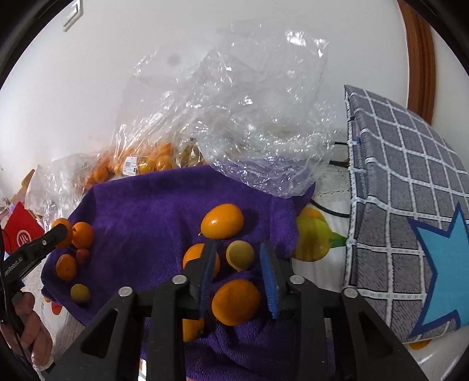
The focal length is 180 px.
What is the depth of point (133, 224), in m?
0.214
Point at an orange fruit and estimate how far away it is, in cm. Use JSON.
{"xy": [236, 302], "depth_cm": 10.5}
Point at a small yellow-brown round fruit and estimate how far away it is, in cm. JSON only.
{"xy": [240, 254], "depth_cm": 14.1}
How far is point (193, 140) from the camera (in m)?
0.257
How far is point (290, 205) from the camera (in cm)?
14.8
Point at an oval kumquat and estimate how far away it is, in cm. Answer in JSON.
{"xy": [222, 221], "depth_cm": 15.8}
